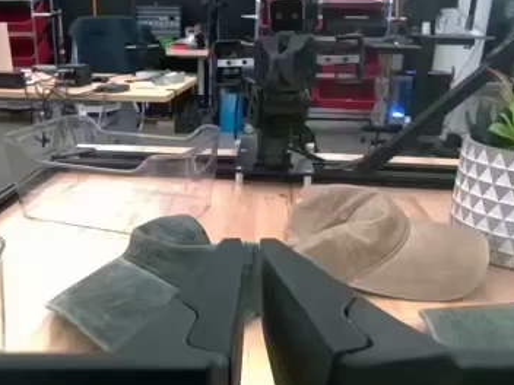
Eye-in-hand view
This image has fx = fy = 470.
Which way the tan hat moves to reach the stitched brim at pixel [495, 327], left or right in the image: right.
Vertical direction of the tan hat from the stitched brim in the frame: up
